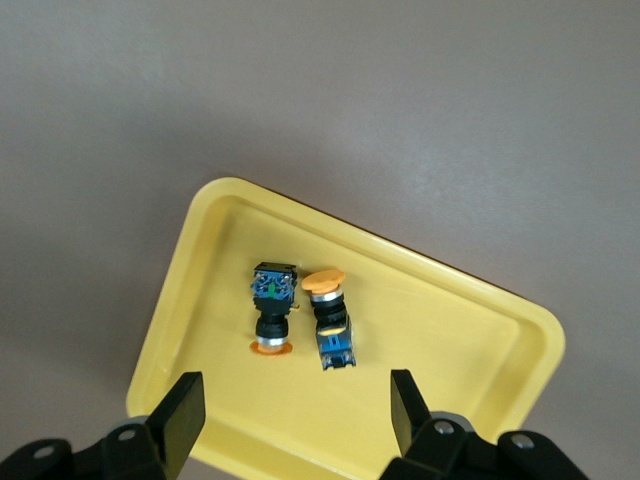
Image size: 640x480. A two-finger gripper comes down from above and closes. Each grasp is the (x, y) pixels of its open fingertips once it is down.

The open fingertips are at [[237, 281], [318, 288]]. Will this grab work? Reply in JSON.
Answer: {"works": false, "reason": "blocked"}

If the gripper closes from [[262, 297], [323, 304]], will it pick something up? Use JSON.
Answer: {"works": false, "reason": "finger_hits_object"}

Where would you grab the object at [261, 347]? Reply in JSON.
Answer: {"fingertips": [[247, 302], [307, 308]]}

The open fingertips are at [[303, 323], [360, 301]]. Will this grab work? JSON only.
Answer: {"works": true}

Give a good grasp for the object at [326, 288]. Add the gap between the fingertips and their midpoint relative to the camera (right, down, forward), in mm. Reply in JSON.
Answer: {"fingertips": [[305, 317], [360, 309]], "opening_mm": 50, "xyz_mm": [9, 64, 345]}

